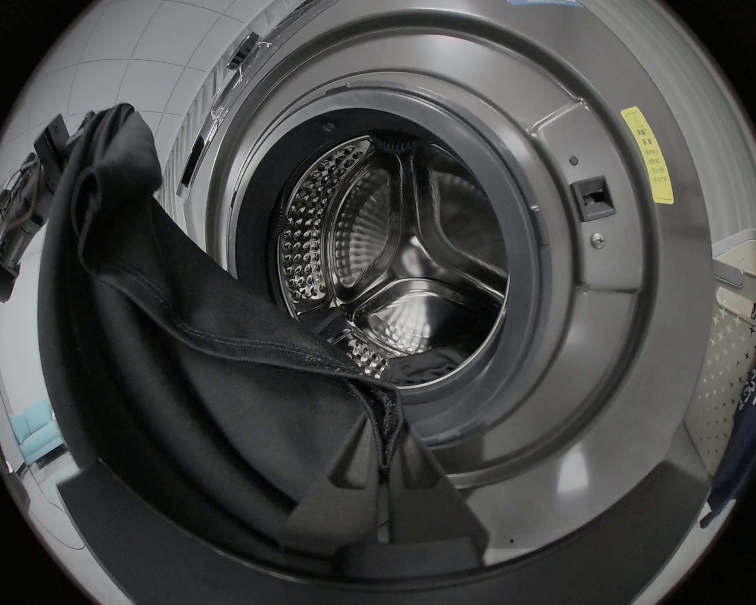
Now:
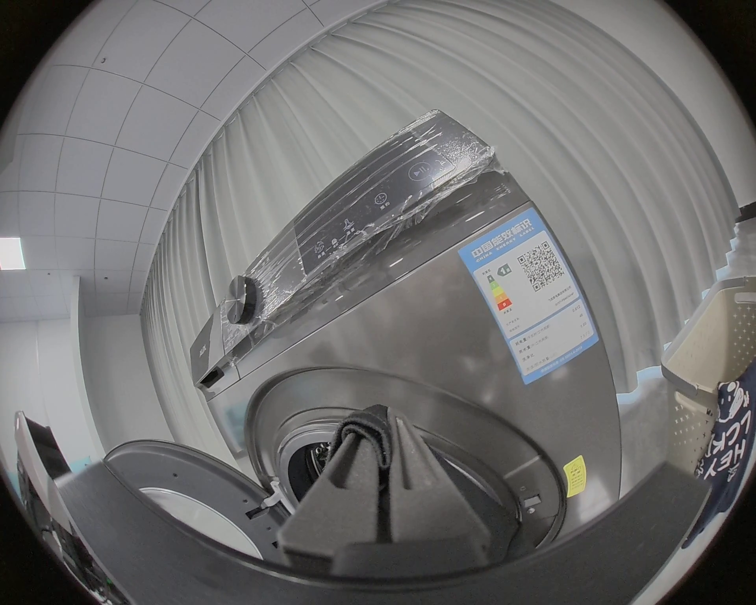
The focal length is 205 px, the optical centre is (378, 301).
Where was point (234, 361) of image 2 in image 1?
[218, 114]
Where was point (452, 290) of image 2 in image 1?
out of view
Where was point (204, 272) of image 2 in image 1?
hidden
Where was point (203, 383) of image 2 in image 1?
[184, 182]
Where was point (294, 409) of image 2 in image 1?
[260, 129]
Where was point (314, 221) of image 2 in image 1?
out of view
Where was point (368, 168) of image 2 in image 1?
out of view
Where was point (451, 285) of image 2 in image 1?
out of view
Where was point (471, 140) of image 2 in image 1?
out of view
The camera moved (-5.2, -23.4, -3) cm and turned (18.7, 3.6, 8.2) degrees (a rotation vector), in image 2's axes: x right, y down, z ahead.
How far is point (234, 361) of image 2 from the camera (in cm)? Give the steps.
Match in image 1: (218, 114)
Lens distortion: too large to triangulate
Estimated depth ~ 24.2 cm
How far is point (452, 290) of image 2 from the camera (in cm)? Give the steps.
Match in image 1: out of view, so can't triangulate
Estimated depth ~ 14.1 cm
